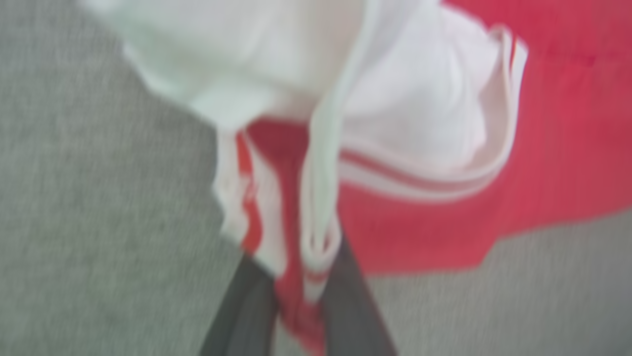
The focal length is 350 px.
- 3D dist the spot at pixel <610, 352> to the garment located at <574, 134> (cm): 14.9
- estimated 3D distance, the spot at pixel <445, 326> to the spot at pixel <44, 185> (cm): 16.9
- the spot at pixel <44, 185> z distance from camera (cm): 10.7
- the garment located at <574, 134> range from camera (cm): 18.0
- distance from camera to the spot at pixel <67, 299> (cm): 10.8
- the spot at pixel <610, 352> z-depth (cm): 21.5
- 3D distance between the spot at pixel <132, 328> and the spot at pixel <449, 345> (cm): 13.7
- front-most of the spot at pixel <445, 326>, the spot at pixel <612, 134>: spot at pixel <445, 326>
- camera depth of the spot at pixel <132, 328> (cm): 11.5
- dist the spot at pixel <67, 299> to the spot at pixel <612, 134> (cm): 26.6
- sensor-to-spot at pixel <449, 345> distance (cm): 16.3
